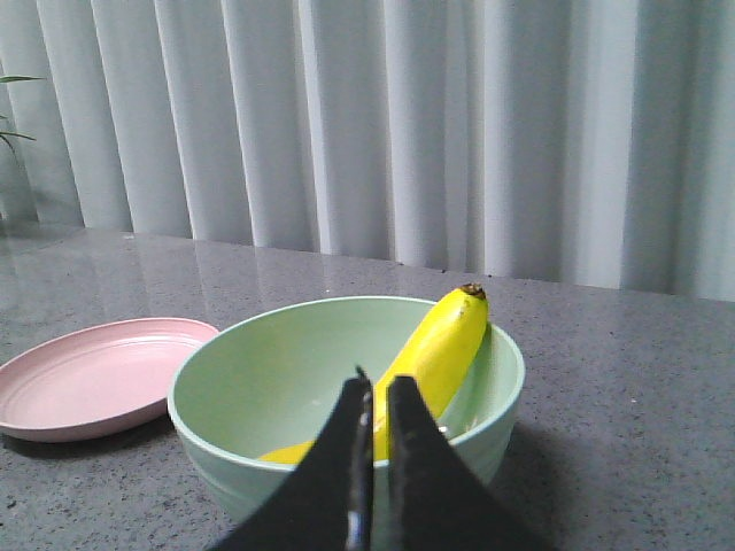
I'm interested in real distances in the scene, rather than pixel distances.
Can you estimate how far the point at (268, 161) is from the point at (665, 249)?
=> 576 millimetres
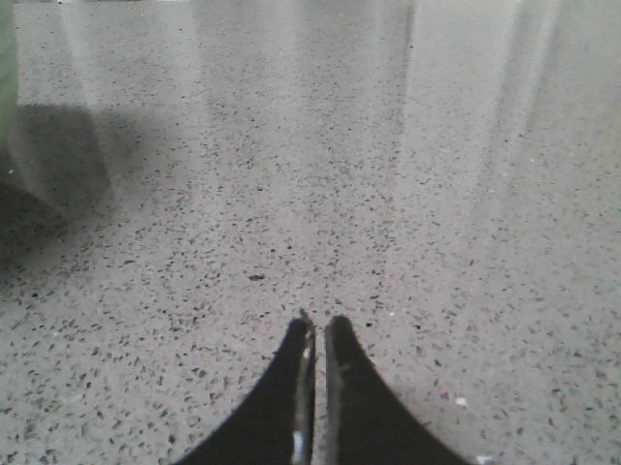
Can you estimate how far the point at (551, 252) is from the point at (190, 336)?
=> 150 millimetres
